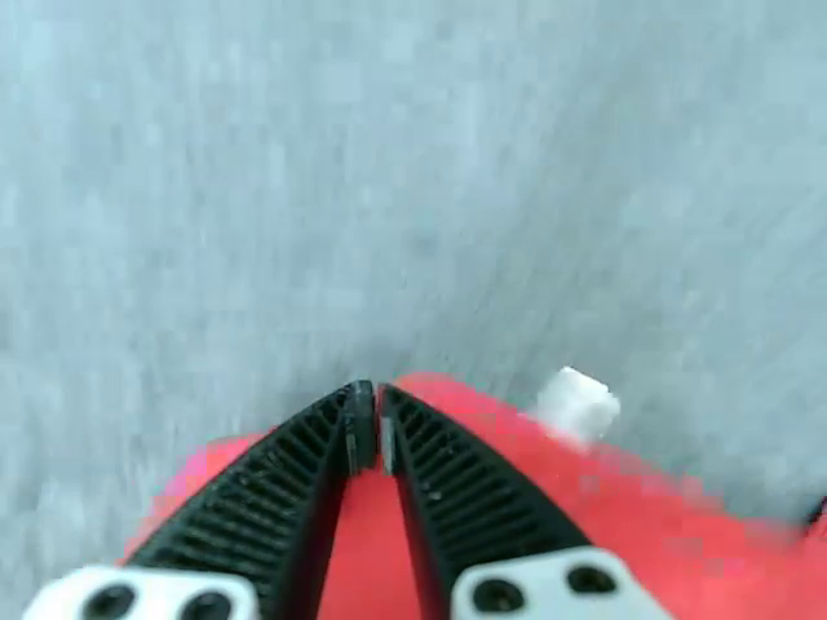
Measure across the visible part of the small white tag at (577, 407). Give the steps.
Real size ~ 2.4 cm
Endpoints: (546, 384), (607, 430)
Size in the image = sqrt((607 - 546)**2 + (430 - 384)**2) = 76 px
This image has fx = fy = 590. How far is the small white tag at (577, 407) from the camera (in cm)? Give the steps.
Depth = focal length * real size / size in the image = 590 * 2.4 / 76 = 18.6 cm
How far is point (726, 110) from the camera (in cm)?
19.3
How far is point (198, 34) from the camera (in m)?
0.173
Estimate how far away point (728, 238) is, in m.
0.193
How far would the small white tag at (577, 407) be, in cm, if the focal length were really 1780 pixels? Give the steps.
Depth = focal length * real size / size in the image = 1780 * 2.4 / 76 = 56.2 cm
